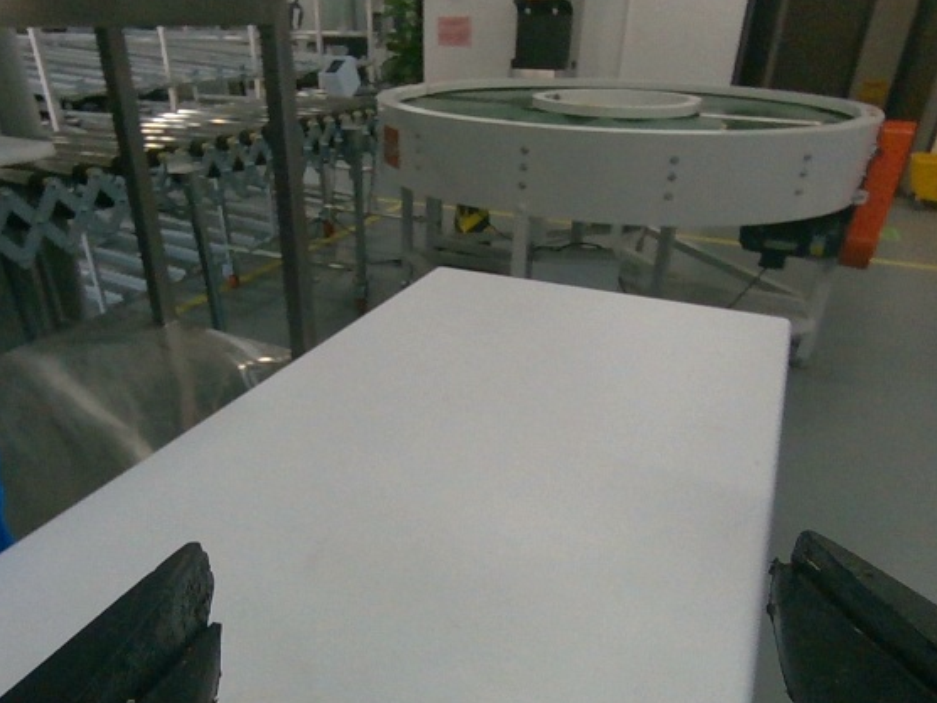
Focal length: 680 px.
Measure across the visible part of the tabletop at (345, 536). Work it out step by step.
Actual span ≈ 54.7 cm
Edges: (29, 536), (769, 536)
Span in the image = 769 - 29 = 740 px
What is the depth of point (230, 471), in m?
0.58
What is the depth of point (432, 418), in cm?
66.5
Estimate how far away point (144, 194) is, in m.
1.38
